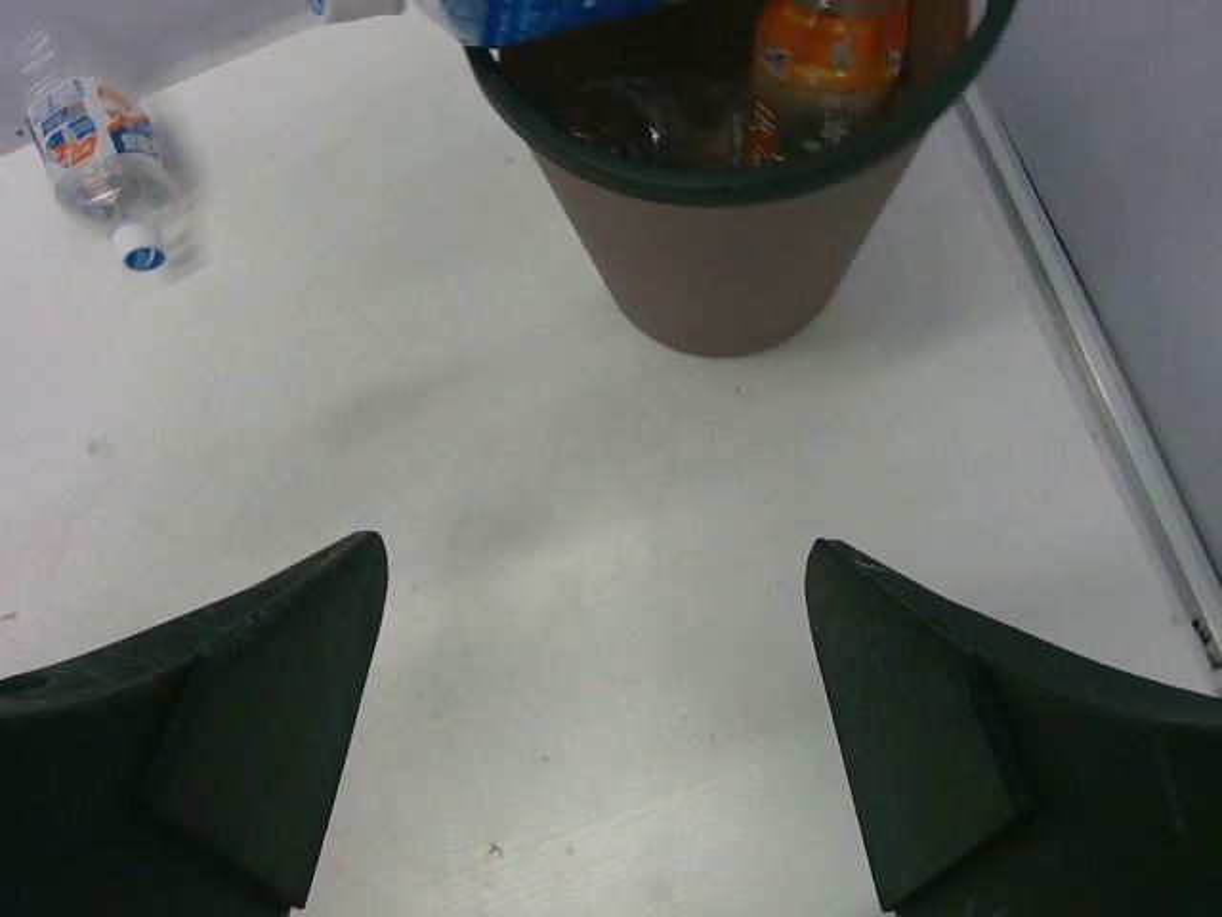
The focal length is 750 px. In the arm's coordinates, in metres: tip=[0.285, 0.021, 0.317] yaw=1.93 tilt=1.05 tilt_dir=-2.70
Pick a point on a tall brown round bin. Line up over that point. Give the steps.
Tall brown round bin: pixel (718, 262)
Going straight down, the gripper lands at: (674, 579)
Gap right in the image ≈ 0.028 m
Gap up in the image ≈ 0.121 m
Image right, in the arm's axes = (cos(yaw), sin(yaw)) = (cos(1.93), sin(1.93)) = (-0.352, 0.936)
Image up, in the arm's axes = (-sin(yaw), cos(yaw)) = (-0.936, -0.352)
Move = gap right × image right + gap up × image up = 0.028 × (-0.352, 0.936) + 0.121 × (-0.936, -0.352) = (-0.123, -0.016) m
Target = tip + move = (0.285, 0.021) + (-0.123, -0.016) = (0.162, 0.005) m
Length of the move = √((-0.123)² + (-0.016)²) = 0.124 m
Lined up to begin with (within 0.02 m)? 0.124 ≥ 0.02, so no
